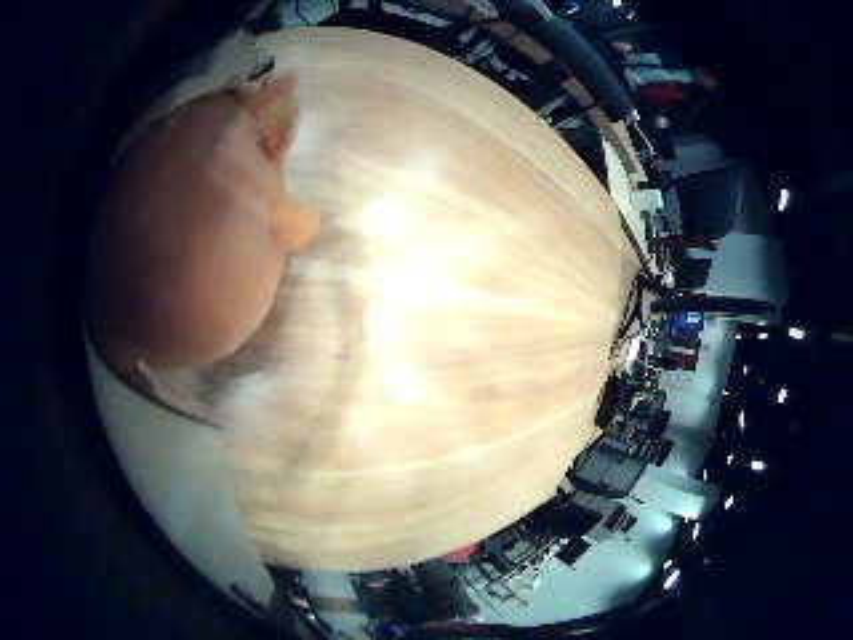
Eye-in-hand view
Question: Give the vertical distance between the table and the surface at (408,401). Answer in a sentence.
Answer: Relative to the table, the height of the surface at (408,401) is 0.0 centimeters.

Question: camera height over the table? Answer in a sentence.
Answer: The lens's height over the table is 13.5 centimeters.

